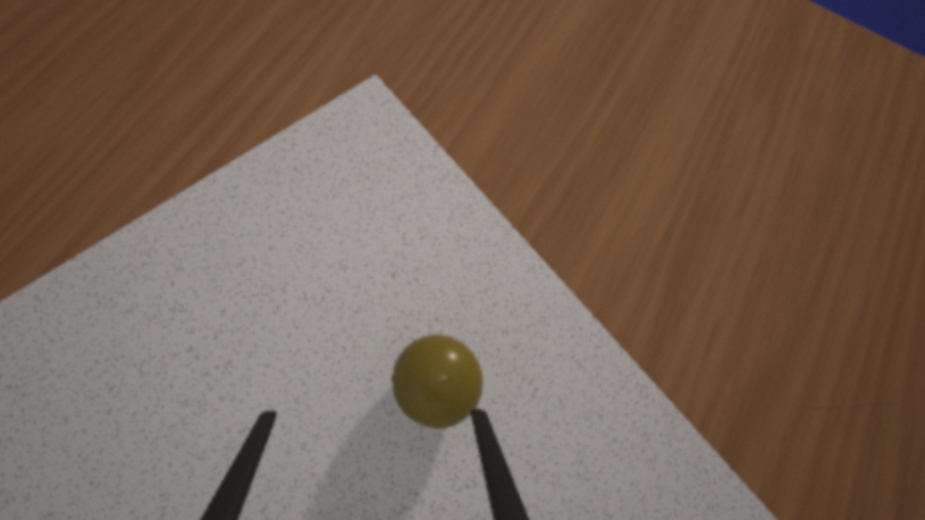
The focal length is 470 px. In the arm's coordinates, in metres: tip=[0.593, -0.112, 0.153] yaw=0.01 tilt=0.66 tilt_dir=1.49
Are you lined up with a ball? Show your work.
Ball: at (437, 380)
Spot straight below the gripper: (372, 412)
Offset right in the picture ≈ 0.027 m
Offset up in the picture ≈ 0.013 m
Picture right, in the arm's axes = (cos(yaw), sin(yaw)) = (cos(0.01), sin(0.01)) = (1.000, 0.010)
Picture up, in the arm's axes = (-sin(yaw), cos(yaw)) = (-0.010, 1.000)
Move = offset right × picture right + offset up × picture up = 0.027 × (1.000, 0.010) + 0.013 × (-0.010, 1.000) = (0.027, 0.013) m
Goal = tip + move = (0.593, -0.112) + (0.027, 0.013) = (0.620, -0.099) m
Distance to move = √(0.027² + 0.013²) = 0.030 m
Lined up (within 0.02 m)? 0.030 ≥ 0.02, so no
